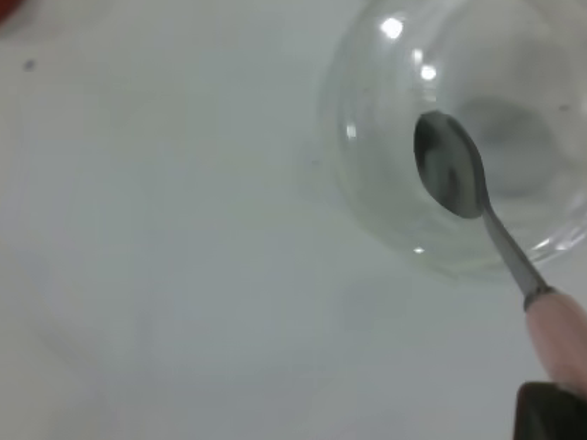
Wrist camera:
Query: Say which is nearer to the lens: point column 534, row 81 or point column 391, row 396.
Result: Point column 534, row 81
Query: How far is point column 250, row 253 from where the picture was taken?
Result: Approximately 11.6 inches
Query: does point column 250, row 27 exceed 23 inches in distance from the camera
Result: Nope
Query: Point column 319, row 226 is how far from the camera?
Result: Approximately 10.8 inches
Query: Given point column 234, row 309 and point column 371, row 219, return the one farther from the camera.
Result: Point column 234, row 309
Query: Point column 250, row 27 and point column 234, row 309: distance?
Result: Approximately 3.9 inches
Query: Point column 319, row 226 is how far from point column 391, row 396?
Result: Approximately 2.3 inches
